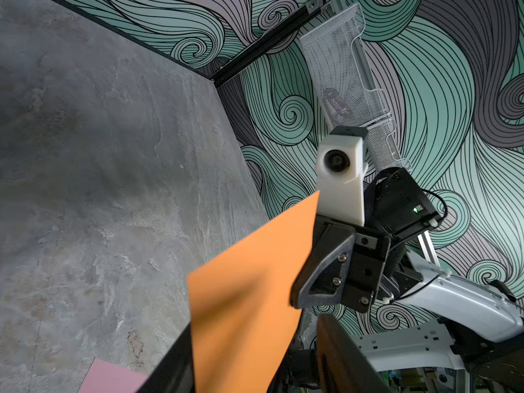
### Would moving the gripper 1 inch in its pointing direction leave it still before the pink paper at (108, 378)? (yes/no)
yes

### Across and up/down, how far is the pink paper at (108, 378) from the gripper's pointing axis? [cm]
left 16 centimeters and down 17 centimeters

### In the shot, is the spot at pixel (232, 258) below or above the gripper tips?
above

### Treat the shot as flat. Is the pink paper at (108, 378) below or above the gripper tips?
below

